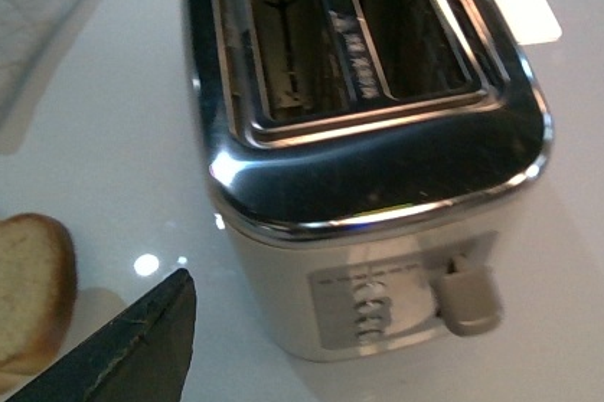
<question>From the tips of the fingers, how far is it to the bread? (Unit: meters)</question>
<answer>0.326m.</answer>
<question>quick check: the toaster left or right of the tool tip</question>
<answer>Left.</answer>
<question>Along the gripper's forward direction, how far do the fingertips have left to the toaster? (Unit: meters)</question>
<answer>0.137m.</answer>
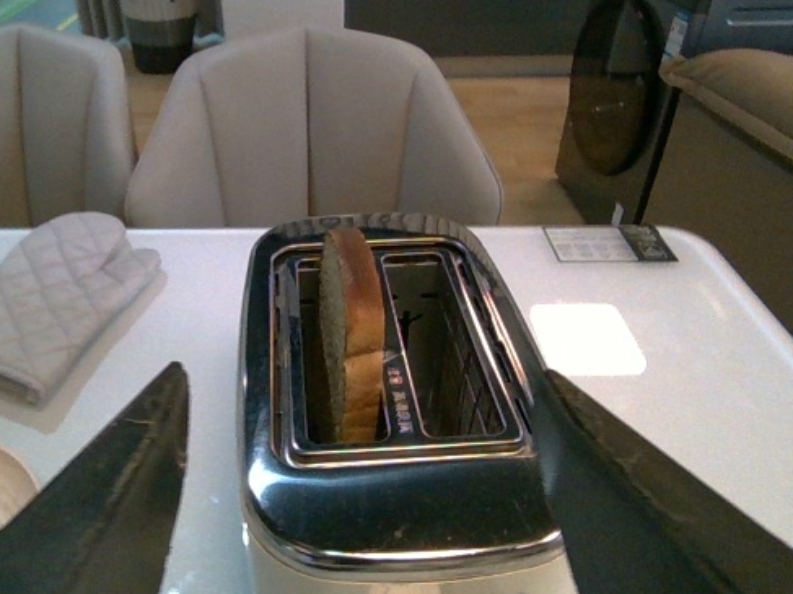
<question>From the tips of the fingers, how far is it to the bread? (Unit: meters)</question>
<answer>0.209m.</answer>
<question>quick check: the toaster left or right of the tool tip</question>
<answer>Right.</answer>
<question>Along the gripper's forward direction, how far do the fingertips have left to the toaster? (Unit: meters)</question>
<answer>0.086m.</answer>
